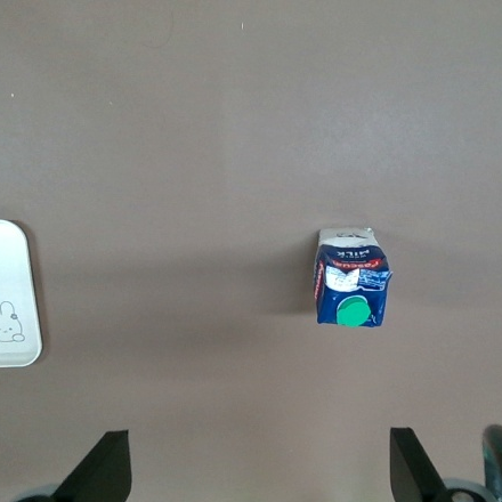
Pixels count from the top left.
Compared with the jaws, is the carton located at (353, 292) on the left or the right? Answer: Easy: right.
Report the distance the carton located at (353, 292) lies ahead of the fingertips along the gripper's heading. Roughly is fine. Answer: Close to 0.28 meters.
